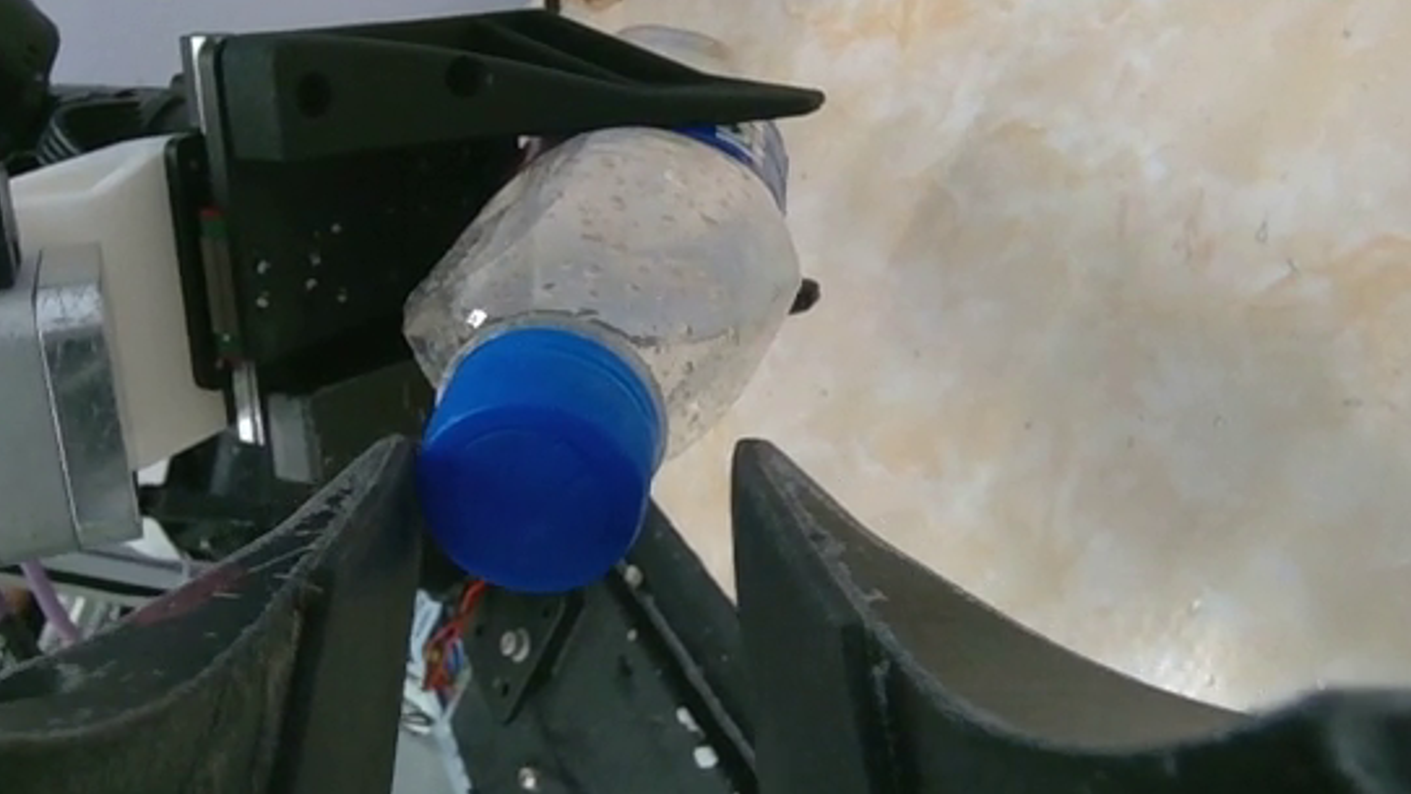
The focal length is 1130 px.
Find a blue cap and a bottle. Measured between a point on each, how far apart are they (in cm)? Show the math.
Blue cap: pixel (542, 436), depth ≈ 13.5 cm
Bottle: pixel (597, 308), depth ≈ 16.4 cm
Gap in the image plane ≈ 1.6 cm
Depth gap = 16.4 - 13.5 = 2.9 cm
Straight-line distance = √(gap in the image plane² + depth gap²) = √(1.6² + 2.9²) = 3.3 cm
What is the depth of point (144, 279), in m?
0.199
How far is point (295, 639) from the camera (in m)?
0.085
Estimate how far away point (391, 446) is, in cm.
13.6
